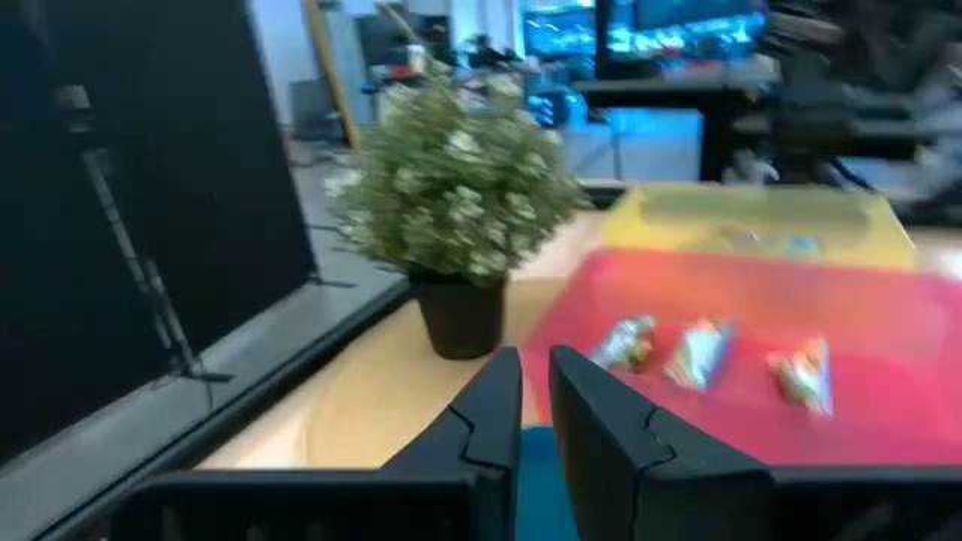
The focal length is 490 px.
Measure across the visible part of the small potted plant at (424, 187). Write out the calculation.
Physical size ~ 15.1 cm
Endpoints: (357, 146), (532, 253)
Size in pixels = sqrt((532 - 357)**2 + (253 - 146)**2) = 205 px
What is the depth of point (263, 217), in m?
2.555
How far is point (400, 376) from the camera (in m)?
0.410
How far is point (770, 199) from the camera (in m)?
0.578
